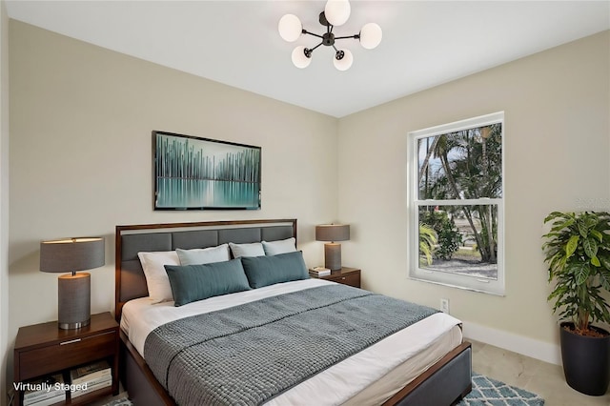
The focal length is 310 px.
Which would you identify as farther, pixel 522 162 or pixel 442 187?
pixel 442 187

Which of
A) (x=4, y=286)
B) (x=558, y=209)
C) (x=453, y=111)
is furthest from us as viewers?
(x=453, y=111)

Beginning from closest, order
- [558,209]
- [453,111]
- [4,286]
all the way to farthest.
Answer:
[4,286]
[558,209]
[453,111]

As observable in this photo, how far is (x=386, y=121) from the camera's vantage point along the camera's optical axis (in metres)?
3.89

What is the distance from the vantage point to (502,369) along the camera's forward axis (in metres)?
2.54

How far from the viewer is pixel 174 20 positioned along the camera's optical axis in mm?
2217

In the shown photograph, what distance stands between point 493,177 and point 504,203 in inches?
11.8

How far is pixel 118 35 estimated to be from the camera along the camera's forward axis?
2.42 metres

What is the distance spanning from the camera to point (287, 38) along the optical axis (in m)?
2.01

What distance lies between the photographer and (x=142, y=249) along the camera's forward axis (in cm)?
273

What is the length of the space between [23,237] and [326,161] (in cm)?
329

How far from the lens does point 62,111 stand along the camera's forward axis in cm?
241

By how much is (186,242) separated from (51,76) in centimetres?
168

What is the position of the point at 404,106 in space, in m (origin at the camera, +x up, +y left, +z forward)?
(1.15, -1.19, 3.69)

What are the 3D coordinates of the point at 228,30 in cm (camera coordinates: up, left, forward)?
(130, 58, 232)

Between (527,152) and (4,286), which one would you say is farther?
(527,152)

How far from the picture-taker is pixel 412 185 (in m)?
3.73

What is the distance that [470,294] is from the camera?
315 cm

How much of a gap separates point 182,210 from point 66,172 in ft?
3.11

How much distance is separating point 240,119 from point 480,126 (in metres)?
2.55

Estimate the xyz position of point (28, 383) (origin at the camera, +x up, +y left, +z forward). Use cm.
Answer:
(-116, 177, 198)

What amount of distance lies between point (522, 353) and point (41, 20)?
4697mm

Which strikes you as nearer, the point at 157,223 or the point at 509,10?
the point at 509,10
